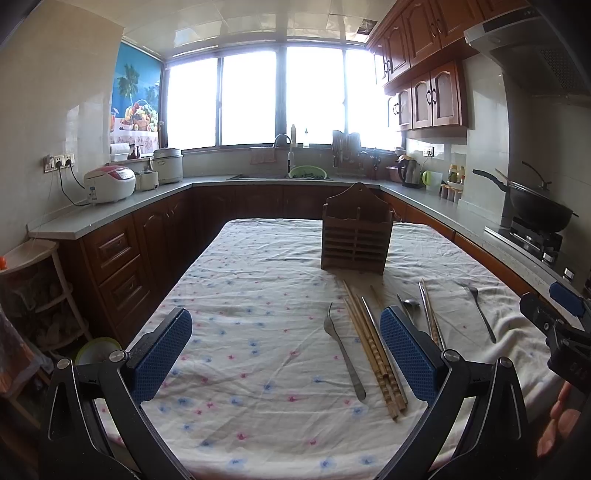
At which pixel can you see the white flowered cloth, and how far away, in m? column 259, row 295, 0.399 meters
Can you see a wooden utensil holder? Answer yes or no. yes
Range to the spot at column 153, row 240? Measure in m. around 1.187 meters
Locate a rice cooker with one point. column 109, row 184
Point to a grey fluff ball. not in the image
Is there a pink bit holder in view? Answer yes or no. no
